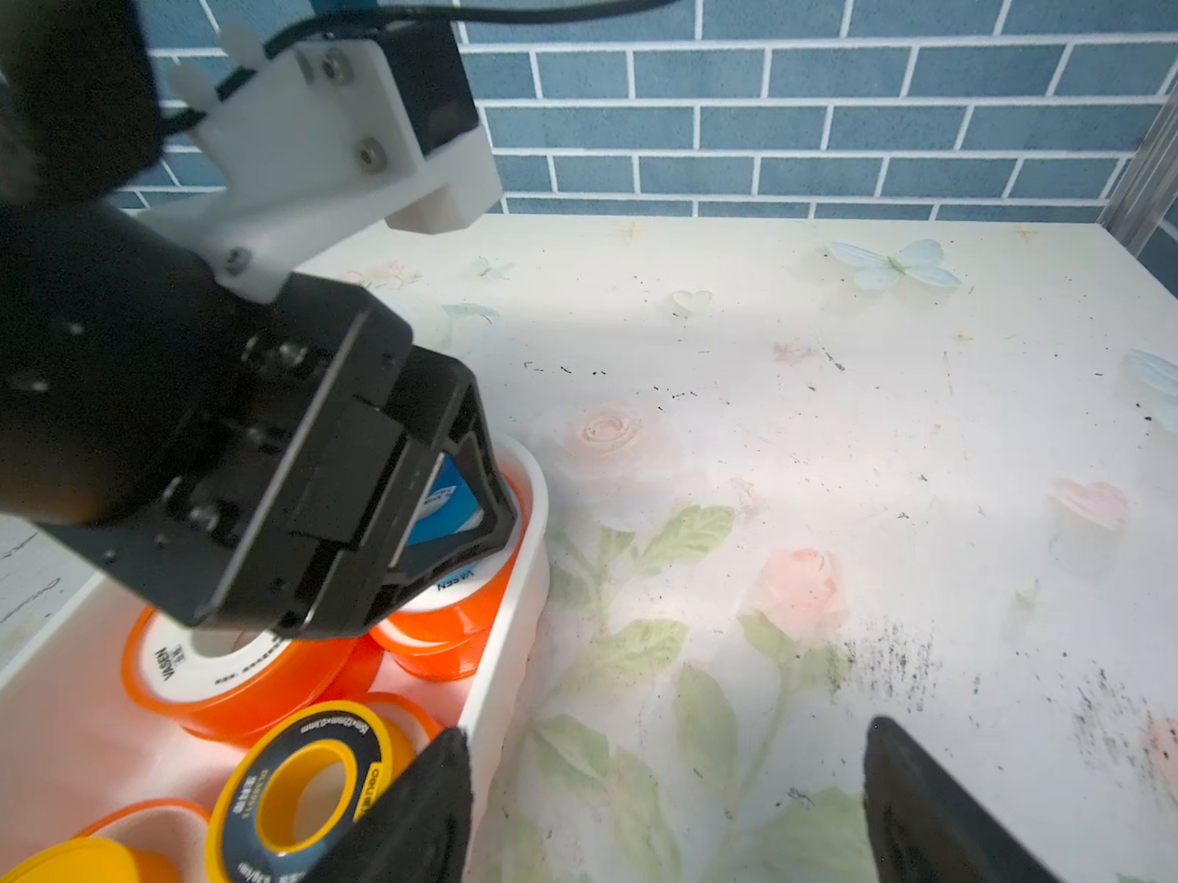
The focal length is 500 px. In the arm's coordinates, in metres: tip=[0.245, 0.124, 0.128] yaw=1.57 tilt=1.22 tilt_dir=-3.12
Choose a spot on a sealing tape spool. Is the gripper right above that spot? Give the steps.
Sealing tape spool: pixel (217, 682)
Where the gripper would land: (677, 848)
Error right in the image ≈ -0.158 m
Error up in the image ≈ 0.036 m
Image right, in the arm's axes = (cos(yaw), sin(yaw)) = (cos(1.57), sin(1.57)) = (0.001, 1.000)
Image up, in the arm's axes = (-sin(yaw), cos(yaw)) = (-1.000, 0.001)
Move = error right × image right + error up × image up = -0.158 × (0.001, 1.000) + 0.036 × (-1.000, 0.001) = (-0.036, -0.158) m
New position = tip + move = (0.245, 0.124) + (-0.036, -0.158) = (0.209, -0.034) m
Length of the move = √((-0.036)² + (-0.158)²) = 0.162 m
Lined up (within 0.02 m)? 0.162 ≥ 0.02, so no
